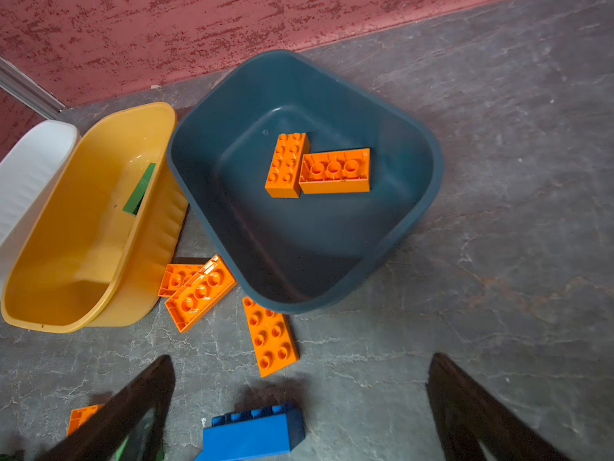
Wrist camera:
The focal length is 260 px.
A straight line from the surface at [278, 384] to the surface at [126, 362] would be 6.5 inches long.
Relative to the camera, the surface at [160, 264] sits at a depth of 10.4 inches.
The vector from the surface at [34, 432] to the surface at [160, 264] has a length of 8.0 inches.
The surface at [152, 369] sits 3.3 inches from the camera.
